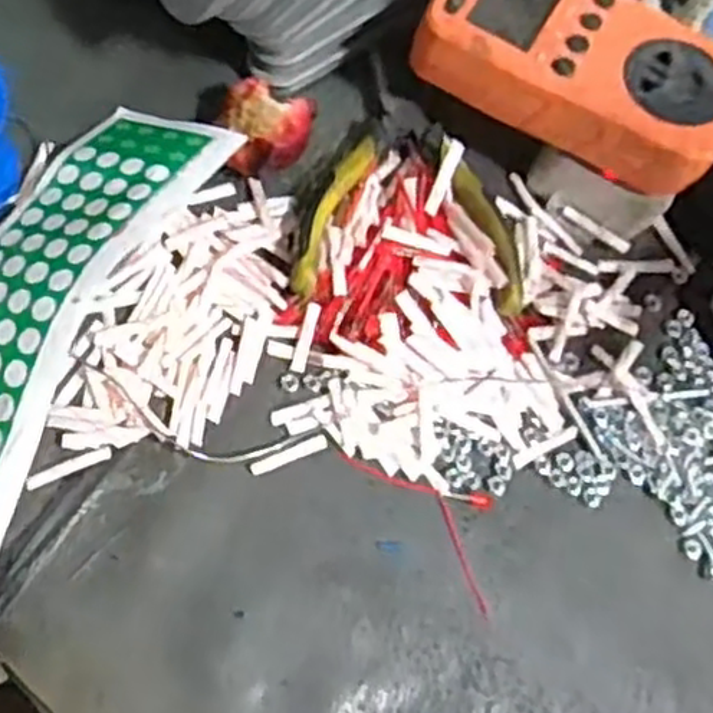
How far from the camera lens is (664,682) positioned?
1.223 ft

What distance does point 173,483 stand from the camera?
34.7cm

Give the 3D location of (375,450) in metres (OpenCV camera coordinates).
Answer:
(0.005, 0.037, 0.369)

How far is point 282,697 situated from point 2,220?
0.717 feet

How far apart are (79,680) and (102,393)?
10.9cm

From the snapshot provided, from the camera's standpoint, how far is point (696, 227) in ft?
1.443

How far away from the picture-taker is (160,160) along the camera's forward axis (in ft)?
1.181

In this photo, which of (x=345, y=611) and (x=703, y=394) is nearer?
(x=345, y=611)

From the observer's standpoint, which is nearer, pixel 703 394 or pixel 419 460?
pixel 419 460

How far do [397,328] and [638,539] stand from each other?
127 mm

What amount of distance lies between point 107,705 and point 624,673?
19.6 cm

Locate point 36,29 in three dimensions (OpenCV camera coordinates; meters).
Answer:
(-0.156, -0.161, 0.408)

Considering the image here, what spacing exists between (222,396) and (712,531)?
203mm

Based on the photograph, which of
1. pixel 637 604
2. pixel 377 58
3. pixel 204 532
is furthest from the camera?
pixel 377 58

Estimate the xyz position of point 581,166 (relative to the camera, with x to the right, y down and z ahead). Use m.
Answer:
(0.093, -0.083, 0.403)

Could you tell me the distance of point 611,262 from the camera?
42.3 cm

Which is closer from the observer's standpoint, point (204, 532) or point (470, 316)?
point (204, 532)

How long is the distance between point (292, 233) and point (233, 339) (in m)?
0.055

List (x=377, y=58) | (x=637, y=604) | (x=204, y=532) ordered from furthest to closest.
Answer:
(x=377, y=58), (x=637, y=604), (x=204, y=532)

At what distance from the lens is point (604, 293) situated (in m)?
0.413

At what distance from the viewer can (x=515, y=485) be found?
0.382m

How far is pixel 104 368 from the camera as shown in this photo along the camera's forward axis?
35.3cm

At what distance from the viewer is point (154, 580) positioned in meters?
0.339
